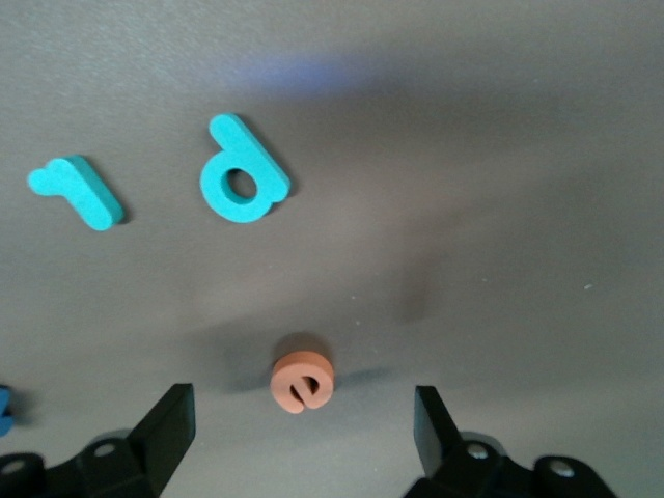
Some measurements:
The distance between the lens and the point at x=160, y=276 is 148 mm.
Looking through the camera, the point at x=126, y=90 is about 121 mm away.
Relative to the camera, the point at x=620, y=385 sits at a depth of 172 mm.
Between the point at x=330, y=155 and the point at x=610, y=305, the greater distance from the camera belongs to the point at x=610, y=305.
